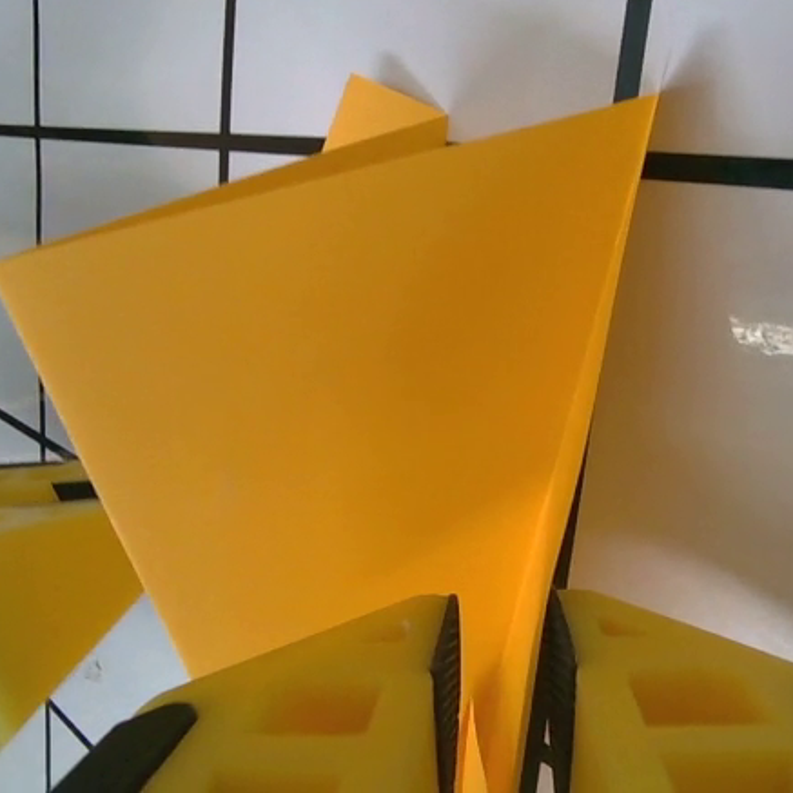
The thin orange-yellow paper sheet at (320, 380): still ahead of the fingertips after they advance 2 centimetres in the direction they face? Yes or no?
yes

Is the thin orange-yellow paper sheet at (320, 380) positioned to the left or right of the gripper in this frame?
left

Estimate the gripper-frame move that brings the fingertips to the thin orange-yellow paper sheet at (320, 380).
left 2.8 centimetres, up 2.0 centimetres and forward 3.2 centimetres

